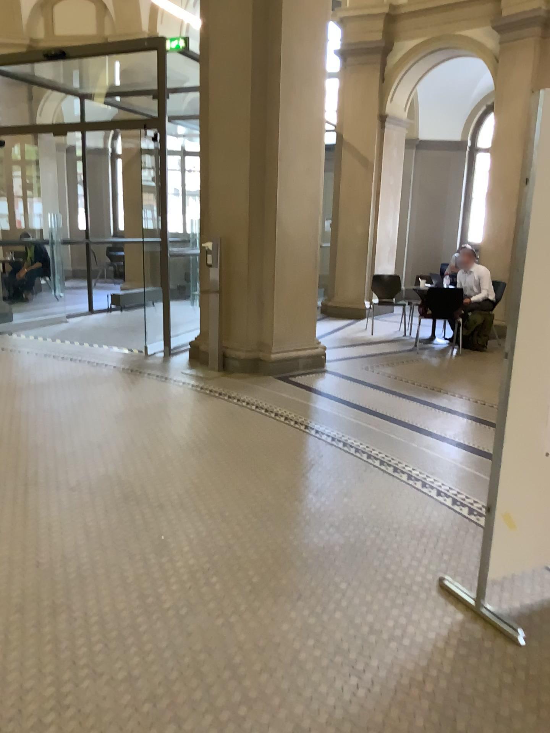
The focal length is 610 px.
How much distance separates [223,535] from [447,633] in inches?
44.7

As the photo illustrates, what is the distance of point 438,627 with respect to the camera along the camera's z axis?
2.32 meters

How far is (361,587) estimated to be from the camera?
256cm

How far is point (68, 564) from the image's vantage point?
2.67m

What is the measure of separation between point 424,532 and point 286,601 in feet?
2.99

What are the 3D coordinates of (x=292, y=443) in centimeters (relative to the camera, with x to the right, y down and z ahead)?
(11, 55, 425)

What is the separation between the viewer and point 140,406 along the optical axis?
4.91 meters

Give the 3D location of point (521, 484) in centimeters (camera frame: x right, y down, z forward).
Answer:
(95, 46, 237)

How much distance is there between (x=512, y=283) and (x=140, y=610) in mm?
1878

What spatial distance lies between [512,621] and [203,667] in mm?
1216

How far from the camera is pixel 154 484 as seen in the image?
3508 millimetres

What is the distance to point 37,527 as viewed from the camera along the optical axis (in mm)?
2986

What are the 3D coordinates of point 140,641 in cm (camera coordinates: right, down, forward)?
(-49, 100, 219)

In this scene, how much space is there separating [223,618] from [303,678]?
426mm

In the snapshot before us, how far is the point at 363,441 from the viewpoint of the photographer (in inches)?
170

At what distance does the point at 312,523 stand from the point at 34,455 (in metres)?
1.91

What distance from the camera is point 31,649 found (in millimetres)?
2141

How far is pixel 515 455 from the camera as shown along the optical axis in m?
2.30
